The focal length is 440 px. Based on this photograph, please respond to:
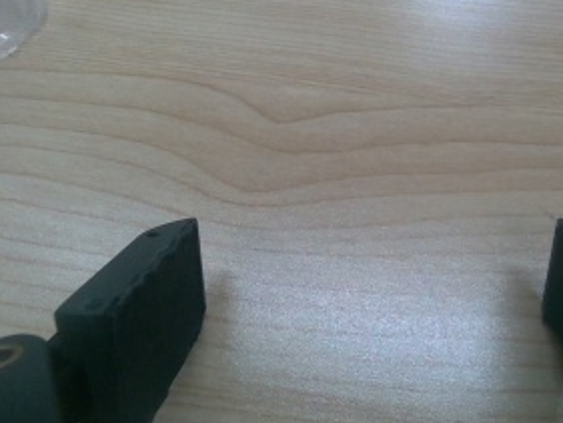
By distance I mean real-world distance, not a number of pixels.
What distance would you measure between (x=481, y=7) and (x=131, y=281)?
15.0 centimetres

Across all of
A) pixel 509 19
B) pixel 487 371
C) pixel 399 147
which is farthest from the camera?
pixel 509 19

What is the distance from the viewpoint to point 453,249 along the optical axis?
0.349 ft

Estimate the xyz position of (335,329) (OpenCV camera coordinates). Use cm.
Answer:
(1.3, 2.8, 10.0)

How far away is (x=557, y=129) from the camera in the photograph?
4.76 inches

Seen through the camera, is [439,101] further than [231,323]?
Yes

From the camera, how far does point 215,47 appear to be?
151 millimetres

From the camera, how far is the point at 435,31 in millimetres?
145

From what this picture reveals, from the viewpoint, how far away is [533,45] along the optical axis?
138 millimetres

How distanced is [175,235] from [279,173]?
4.7cm

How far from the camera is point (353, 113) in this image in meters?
0.131

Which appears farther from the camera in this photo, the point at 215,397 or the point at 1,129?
the point at 1,129

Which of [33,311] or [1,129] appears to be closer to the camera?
[33,311]

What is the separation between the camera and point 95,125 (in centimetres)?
13.9

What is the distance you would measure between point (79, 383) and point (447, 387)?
0.071 metres

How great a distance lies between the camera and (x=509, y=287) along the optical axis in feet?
0.328

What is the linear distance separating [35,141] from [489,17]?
0.154 m

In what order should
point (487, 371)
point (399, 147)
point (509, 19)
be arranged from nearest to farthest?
point (487, 371)
point (399, 147)
point (509, 19)

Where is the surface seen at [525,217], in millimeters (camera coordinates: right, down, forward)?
(65, 2, 108)

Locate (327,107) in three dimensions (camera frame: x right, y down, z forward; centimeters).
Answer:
(1.5, -3.2, 13.4)

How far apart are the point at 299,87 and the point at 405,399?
0.096 m

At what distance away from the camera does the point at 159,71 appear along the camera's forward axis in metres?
0.148

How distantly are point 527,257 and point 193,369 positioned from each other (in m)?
0.085
